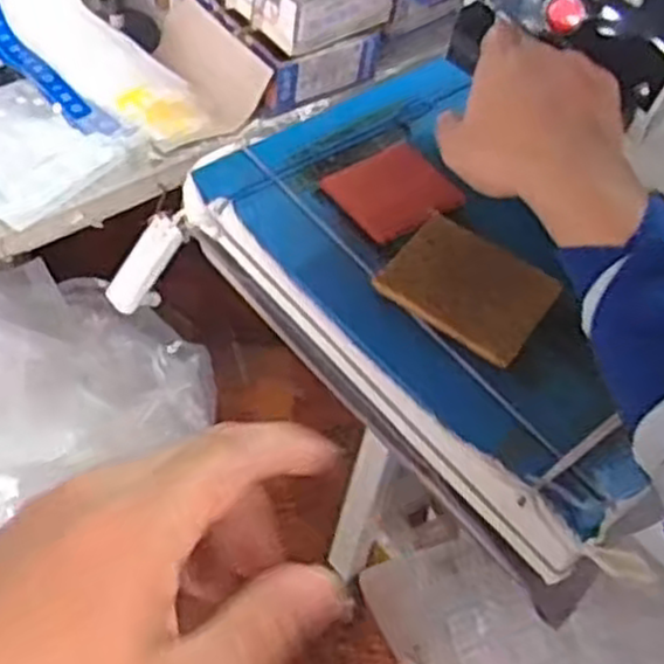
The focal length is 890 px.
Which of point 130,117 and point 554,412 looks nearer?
point 554,412

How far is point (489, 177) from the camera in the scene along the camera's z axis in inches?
19.40

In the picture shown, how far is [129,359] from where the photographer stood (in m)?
1.258

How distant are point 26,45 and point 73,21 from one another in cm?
7.1

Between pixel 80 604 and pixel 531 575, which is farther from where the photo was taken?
pixel 531 575

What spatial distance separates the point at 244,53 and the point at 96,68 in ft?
0.642

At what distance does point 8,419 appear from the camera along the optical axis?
1132mm

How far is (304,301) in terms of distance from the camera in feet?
2.228

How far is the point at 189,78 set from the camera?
1.123 meters

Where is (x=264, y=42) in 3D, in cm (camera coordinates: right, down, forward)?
(-8.1, -34.9, 103.7)

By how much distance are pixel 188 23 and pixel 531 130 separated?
30.13 inches

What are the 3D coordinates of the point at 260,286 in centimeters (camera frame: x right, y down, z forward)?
(-5.9, -3.8, 72.7)

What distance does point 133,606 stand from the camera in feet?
0.771

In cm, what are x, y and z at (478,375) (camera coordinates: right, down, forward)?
(10.1, 2.9, 63.5)

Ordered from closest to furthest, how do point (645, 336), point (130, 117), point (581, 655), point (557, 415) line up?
point (645, 336)
point (557, 415)
point (130, 117)
point (581, 655)

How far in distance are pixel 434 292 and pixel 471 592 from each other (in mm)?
514

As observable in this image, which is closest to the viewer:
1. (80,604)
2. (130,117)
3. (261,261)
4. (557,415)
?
(80,604)

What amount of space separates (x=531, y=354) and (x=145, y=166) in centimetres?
54.3

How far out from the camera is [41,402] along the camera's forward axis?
1.157 m

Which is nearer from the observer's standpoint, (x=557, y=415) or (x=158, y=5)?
(x=557, y=415)

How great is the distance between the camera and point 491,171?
1.607ft

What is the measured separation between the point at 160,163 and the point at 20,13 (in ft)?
1.003

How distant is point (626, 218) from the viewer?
0.436m
